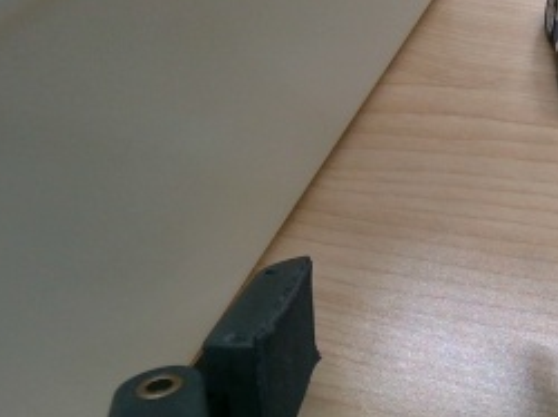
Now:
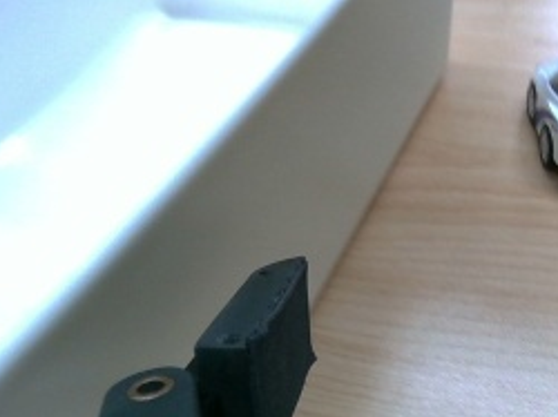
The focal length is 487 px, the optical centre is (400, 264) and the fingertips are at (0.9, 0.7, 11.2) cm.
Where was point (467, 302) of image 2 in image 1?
[459, 246]
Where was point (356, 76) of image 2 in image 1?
out of view
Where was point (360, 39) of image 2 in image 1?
out of view
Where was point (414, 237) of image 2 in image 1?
[399, 168]
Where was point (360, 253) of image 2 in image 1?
[334, 183]
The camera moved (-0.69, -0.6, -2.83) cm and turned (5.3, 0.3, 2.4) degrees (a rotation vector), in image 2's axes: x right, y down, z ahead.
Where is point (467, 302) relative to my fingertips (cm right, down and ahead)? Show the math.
Same point in image 1: (459, 246)
Lens distortion: small
Without the rotation = (459, 246) rotated by (-5.3, -0.3, -2.4) degrees = (457, 289)
Shift in y = 289 - 302 = -13 px
Pixels from centre = 289 - 264 = 25 px
Depth = (focal length × move down - pixels from centre × move ahead) / shift = (487 × (-0.6) - 25 × (-2.83)) / (-13) = (-292.2 - (-70.75)) / (-13) = -221.45 / (-13) = 17.0 cm
Right of the camera = (x - centre x) × depth / focal length = (467 - 400) × 17.0 / 487 = 2.3 cm
Down from the camera = (y - centre y) × depth / focal length = (302 - 264) × 17.0 / 487 = 1.3 cm
Offset = (right, down, depth) - fingertips = (2.3, 1.3, 17.0) - (0.9, 0.7, 11.2) = (1.4, 0.6, 5.8) cm
Between the fingers? no
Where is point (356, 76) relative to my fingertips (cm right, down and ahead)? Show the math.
Same point in image 1: out of view, so can't triangulate
Depth by eye ≈ 15.6 cm
Right of the camera = (x - centre x) × depth / focal length = (356 - 400) × 15.6 / 487 = -1.4 cm
Down from the camera = (y - centre y) × depth / focal length = (76 - 264) × 15.6 / 487 = -6.0 cm
Offset = (right, down, depth) - fingertips = (-1.4, -6.0, 15.6) - (0.9, 0.7, 11.2) = (-2.3, -6.7, 4.4) cm
Between the fingers? no
